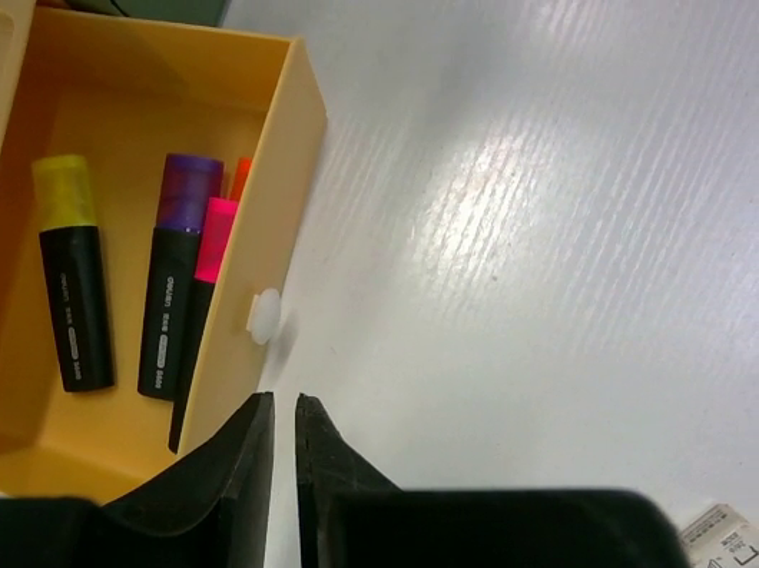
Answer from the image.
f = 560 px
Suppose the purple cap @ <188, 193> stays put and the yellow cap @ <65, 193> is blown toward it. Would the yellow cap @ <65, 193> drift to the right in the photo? yes
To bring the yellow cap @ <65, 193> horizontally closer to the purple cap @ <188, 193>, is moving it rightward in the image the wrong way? no
